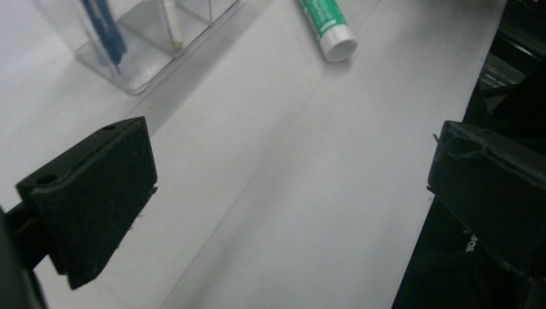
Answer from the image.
3D distance between the spot at [135, 58] and the spot at [210, 56]:
5.3 centimeters
estimated depth of the spot at [354, 89]:
21.4 centimeters
the spot at [379, 195] range from camera:
18.4 centimeters
point-to-point distance the spot at [379, 195]–the spot at [120, 251]:
15.9 centimeters
the spot at [135, 58] observed depth:
20.0 centimeters
lens-to-spot at [120, 251] distance:
15.1 centimeters
